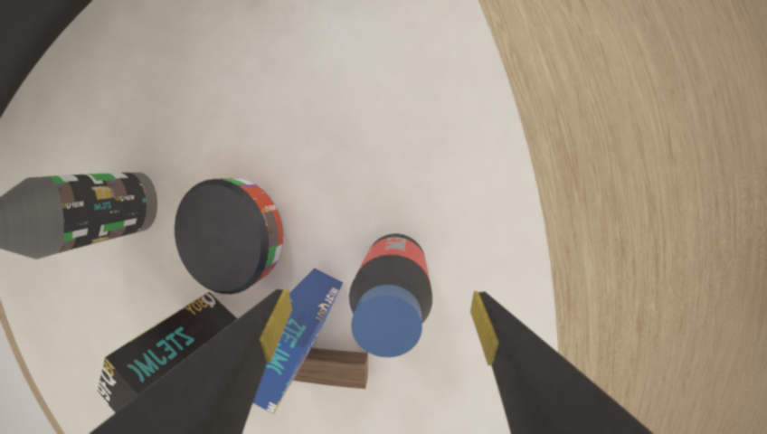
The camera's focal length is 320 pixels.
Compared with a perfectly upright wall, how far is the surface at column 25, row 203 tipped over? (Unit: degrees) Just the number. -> 24
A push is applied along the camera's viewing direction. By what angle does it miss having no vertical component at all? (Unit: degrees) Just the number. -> 81
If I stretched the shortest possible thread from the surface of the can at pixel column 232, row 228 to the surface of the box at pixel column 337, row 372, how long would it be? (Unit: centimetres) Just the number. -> 5.8
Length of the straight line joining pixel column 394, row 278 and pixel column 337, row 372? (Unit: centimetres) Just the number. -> 13.1
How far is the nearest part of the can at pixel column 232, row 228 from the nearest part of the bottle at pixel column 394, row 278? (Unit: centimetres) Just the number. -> 6.3
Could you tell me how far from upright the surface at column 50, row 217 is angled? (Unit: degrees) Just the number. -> 0
